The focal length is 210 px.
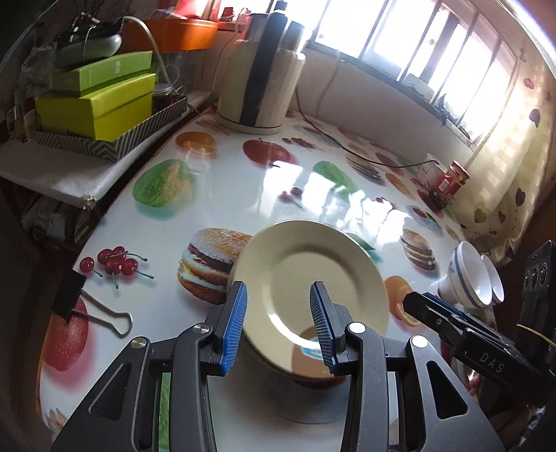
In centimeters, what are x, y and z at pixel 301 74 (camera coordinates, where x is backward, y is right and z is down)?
(-46.3, 6.7, -43.5)

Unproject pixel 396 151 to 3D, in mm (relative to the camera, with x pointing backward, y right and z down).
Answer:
(-594, 399, -275)

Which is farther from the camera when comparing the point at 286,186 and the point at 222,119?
the point at 222,119

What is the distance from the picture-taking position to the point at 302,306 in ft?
0.559

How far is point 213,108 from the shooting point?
41.3 centimetres

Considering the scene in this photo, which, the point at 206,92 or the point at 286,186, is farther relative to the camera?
the point at 206,92

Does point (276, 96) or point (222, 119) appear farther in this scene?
point (222, 119)

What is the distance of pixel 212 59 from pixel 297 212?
52.1 cm

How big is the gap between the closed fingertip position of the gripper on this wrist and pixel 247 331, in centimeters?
3.9

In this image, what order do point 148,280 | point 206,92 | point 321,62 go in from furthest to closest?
1. point 206,92
2. point 321,62
3. point 148,280

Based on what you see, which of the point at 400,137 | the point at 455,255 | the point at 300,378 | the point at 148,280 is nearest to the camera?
the point at 300,378

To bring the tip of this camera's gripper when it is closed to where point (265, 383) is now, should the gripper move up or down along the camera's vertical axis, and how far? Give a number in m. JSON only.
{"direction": "down", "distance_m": 0.086}

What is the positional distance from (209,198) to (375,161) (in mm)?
438

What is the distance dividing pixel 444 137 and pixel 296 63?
1.941 feet

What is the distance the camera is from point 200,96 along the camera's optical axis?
0.461 m

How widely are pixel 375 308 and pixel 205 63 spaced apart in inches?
26.51

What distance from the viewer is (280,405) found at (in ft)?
0.430

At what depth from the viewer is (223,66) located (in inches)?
17.35

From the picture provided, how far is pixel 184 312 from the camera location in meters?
0.159

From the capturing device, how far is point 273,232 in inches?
7.64

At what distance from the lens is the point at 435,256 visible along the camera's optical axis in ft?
1.039

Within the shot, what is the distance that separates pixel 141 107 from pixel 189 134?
0.376 ft

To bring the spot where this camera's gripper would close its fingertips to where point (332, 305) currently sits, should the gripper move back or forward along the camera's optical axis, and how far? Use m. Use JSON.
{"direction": "back", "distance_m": 0.036}

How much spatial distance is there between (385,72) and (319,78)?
209 mm

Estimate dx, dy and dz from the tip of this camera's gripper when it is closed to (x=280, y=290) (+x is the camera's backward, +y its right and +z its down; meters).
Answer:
(-0.043, 0.004, 0.012)

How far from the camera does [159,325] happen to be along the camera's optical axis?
0.473 feet

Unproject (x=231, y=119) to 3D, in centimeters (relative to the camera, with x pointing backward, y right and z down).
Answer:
(-35.1, -8.3, -21.2)
